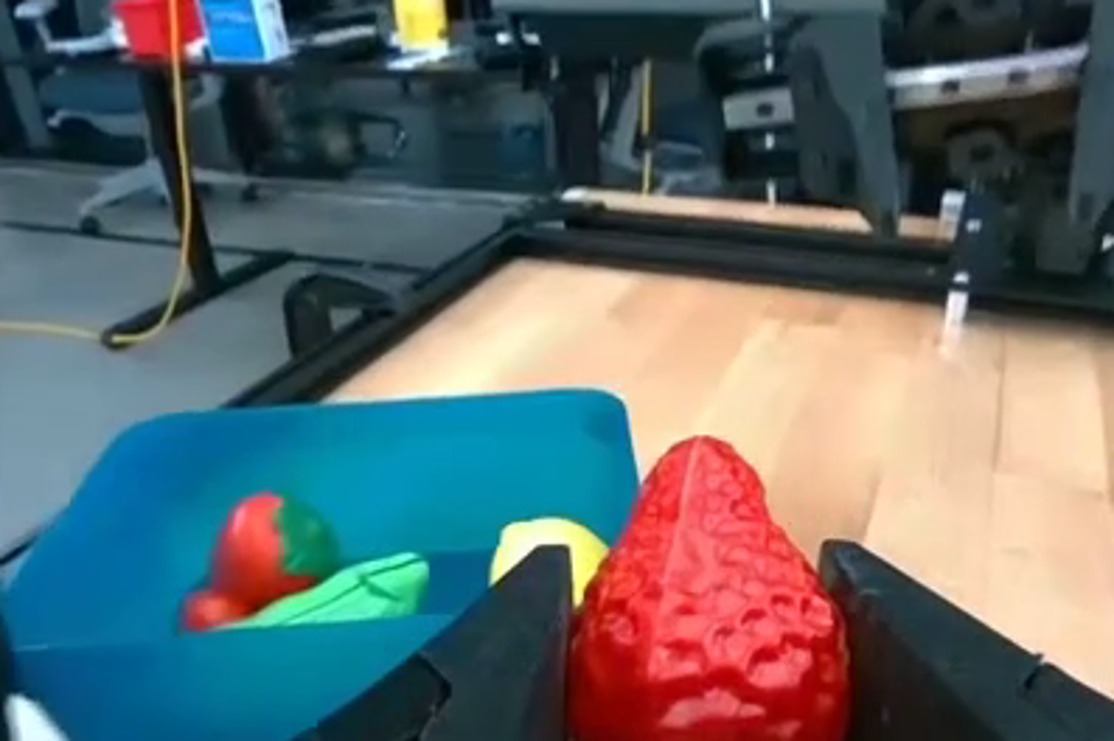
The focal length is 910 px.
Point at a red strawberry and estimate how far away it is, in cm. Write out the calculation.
Position in the image: (708, 646)
Endpoints: (576, 614), (837, 614)
Apparent span = 837 − 576 = 261 px
Actual span ≈ 2.5 cm
Distance = focal length × actual span / apparent span = 910 × 2.5 / 261 = 8.7 cm
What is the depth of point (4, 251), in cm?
339.8
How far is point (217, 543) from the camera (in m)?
0.324
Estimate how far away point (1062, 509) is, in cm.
37.7
